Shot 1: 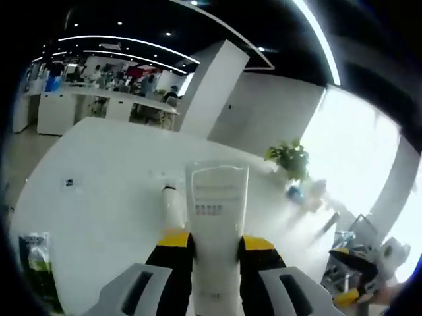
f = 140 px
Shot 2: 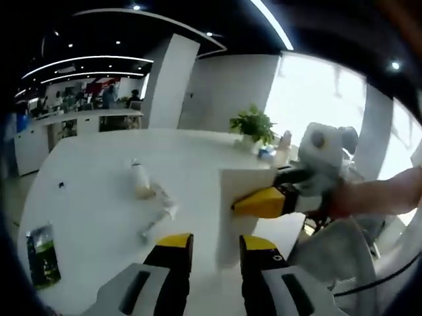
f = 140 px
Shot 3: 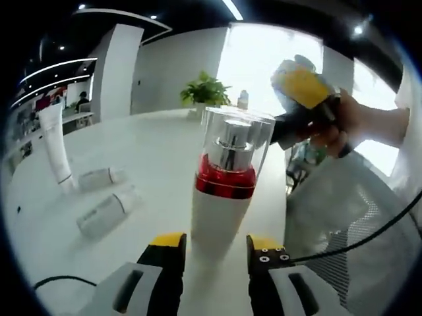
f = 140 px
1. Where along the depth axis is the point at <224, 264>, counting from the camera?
14.6 centimetres.
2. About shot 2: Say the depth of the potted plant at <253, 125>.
99.3 centimetres.
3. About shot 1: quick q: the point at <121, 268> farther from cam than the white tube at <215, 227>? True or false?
True.
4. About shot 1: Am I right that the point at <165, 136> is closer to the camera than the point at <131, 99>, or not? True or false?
True.
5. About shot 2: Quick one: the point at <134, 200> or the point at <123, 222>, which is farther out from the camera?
The point at <134, 200>.
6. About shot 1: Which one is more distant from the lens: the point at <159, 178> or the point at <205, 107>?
The point at <205, 107>.
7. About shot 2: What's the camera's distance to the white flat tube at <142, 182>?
33.2 centimetres.
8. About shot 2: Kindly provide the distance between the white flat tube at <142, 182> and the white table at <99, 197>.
13.6 centimetres.
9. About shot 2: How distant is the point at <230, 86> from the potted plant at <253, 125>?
205.8 centimetres.
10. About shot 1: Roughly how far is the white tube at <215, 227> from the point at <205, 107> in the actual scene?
275.1 centimetres.
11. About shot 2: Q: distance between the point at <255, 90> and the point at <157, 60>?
204.6 centimetres.
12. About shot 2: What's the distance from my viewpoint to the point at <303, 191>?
12.5 centimetres.
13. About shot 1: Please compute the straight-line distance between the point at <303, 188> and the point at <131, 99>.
247.7 centimetres.
